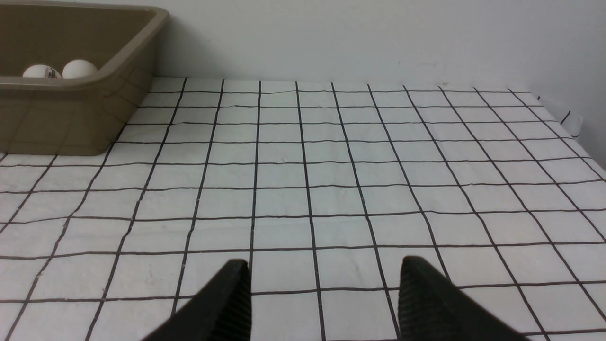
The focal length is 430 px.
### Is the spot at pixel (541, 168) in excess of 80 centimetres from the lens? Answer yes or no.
no

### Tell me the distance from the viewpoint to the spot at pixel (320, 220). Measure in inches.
Somewhere near 14.0 inches.

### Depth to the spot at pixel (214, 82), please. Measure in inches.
The spot at pixel (214, 82) sits about 22.1 inches away.

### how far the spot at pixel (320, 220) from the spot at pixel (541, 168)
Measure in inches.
Roughly 9.6 inches.

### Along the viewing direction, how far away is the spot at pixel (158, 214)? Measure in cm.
That's 35.2 centimetres.

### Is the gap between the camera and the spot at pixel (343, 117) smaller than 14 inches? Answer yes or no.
no

